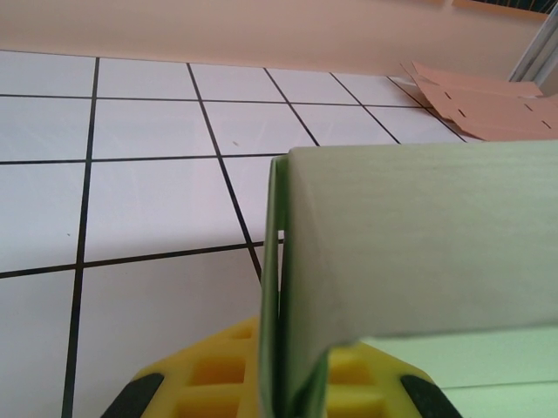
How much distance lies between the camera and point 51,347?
6.21 inches

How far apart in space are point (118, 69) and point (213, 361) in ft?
1.290

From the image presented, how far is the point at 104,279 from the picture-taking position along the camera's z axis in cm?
18.9

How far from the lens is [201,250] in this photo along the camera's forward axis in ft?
0.711

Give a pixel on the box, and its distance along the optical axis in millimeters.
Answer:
[418,252], 73 millimeters

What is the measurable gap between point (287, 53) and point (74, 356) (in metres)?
0.456

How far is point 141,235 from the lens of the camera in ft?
0.708

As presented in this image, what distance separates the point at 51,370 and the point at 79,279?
0.048 meters

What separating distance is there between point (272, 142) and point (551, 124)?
44.5cm

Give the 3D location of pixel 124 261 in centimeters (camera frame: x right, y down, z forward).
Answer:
(-8.9, 3.0, 20.0)

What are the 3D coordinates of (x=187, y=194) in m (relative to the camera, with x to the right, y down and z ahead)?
(-0.065, -0.012, 0.252)

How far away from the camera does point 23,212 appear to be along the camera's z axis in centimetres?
21.1

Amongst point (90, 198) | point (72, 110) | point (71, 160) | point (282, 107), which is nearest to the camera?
point (90, 198)

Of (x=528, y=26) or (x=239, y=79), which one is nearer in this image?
(x=239, y=79)

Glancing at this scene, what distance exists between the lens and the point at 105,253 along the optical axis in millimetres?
201

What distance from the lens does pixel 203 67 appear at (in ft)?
1.379

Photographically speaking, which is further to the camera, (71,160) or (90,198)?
(71,160)

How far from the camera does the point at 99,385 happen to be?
15.1 centimetres
